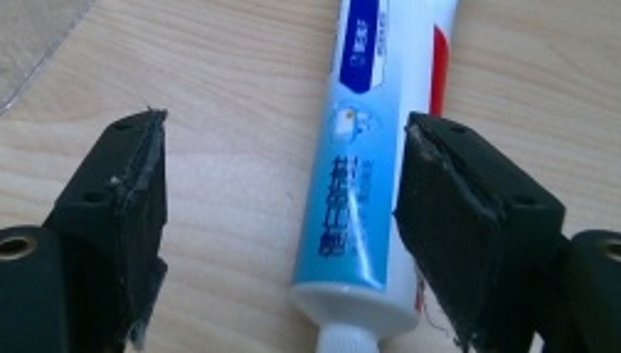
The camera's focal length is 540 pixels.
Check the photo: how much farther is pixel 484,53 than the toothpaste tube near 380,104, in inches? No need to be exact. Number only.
2
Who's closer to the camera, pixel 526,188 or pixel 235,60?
pixel 526,188
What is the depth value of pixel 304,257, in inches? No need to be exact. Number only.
6
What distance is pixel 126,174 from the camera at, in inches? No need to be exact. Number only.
3
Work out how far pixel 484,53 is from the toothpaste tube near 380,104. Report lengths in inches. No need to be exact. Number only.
3
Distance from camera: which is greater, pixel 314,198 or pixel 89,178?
pixel 314,198
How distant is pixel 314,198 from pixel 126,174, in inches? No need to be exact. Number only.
4
